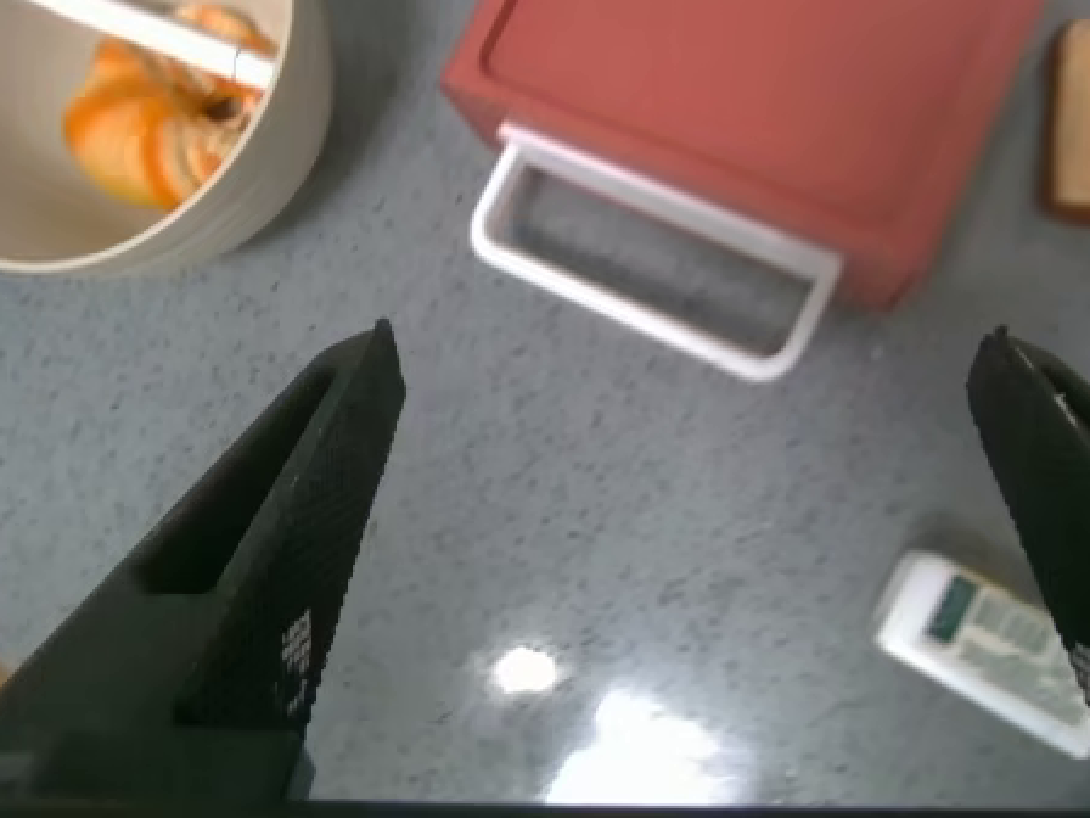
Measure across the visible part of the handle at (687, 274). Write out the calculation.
True span ≈ 14.9 cm
Opposite edges: (484, 191), (815, 326)
Span in the image = √((815 − 484)² + (326 − 191)²) = 357 px
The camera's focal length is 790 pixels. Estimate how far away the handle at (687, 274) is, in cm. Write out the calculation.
Depth = focal length × true span / span in the image = 790 × 14.9 / 357 = 33.0 cm
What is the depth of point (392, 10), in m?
0.406
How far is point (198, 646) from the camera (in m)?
0.070
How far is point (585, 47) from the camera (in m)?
0.302
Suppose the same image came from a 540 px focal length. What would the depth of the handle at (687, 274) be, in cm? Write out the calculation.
Depth = focal length × true span / span in the image = 540 × 14.9 / 357 = 22.5 cm
